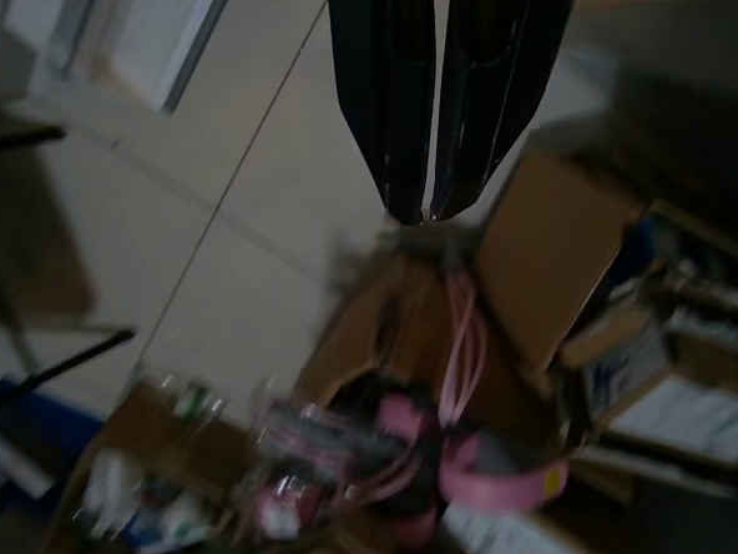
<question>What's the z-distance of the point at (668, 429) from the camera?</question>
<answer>approx. 53.0 cm</answer>
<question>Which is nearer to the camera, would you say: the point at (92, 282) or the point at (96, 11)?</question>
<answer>the point at (96, 11)</answer>
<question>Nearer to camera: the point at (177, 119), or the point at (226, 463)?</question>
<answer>the point at (177, 119)</answer>
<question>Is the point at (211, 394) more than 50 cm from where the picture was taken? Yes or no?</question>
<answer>yes</answer>
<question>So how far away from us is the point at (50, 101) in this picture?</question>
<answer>approx. 85.8 cm</answer>
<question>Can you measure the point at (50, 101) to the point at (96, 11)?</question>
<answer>approx. 24.5 cm</answer>
